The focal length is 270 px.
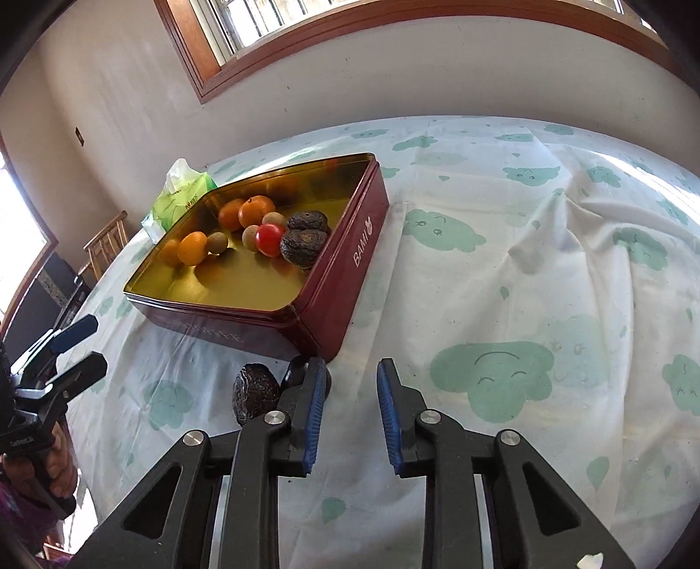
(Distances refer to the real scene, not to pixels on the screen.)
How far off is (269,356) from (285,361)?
0.012 metres

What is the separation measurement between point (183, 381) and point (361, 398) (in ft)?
0.467

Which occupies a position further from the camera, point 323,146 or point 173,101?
point 173,101

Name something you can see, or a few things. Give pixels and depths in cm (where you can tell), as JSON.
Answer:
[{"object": "wooden chair", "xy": [107, 241]}, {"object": "cloud-print tablecloth", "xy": [525, 263], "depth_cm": 15.0}]

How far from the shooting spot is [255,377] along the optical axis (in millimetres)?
126

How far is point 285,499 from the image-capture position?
0.343 ft

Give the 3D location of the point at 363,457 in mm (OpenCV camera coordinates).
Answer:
(7, 75, 112)

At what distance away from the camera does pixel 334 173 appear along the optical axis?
0.789 feet

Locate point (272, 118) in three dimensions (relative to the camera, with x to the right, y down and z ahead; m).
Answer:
(-0.228, -0.530, 0.647)

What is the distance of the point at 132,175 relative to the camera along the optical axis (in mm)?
1203

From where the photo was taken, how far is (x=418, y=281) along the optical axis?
0.168 m

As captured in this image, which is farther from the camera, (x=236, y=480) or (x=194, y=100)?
(x=194, y=100)

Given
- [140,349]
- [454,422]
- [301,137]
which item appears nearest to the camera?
[454,422]

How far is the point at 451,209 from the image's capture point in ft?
0.686

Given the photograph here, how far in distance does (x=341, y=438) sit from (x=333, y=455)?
0.033ft

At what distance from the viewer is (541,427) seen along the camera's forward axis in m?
0.091

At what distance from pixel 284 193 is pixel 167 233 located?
0.149 m

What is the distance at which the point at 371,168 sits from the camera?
19.5 centimetres
